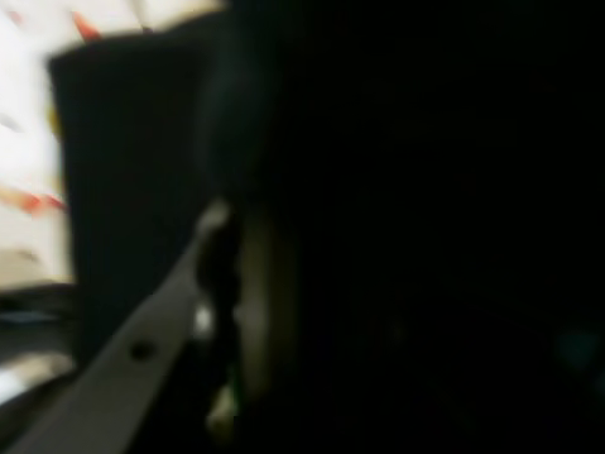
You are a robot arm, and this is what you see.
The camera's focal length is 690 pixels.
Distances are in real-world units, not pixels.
Now find how far pixel (52, 275) is from pixel (135, 344). Roughly is fine.

About 172 mm

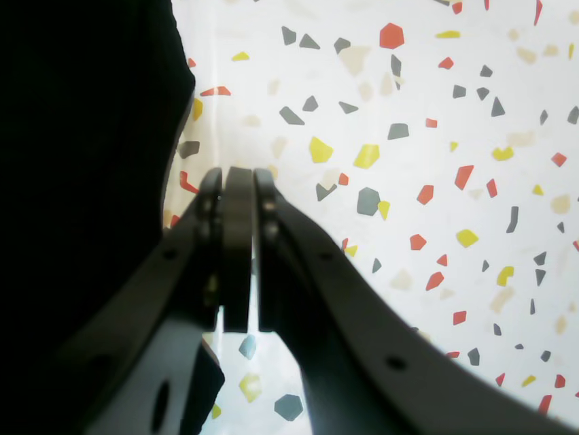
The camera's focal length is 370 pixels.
Now find how far the table at pixel (456, 120) is from pixel (565, 343). Roughly is fine.

About 151 mm

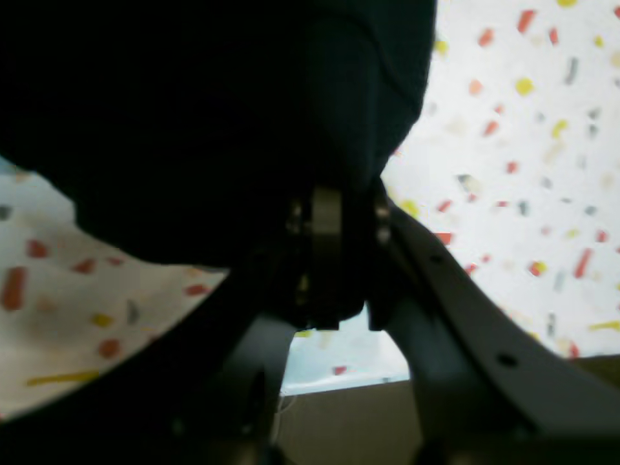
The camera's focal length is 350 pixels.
Now find how far pixel (201, 283) is from the table at pixel (580, 161). Roughly is fine.

About 226 mm

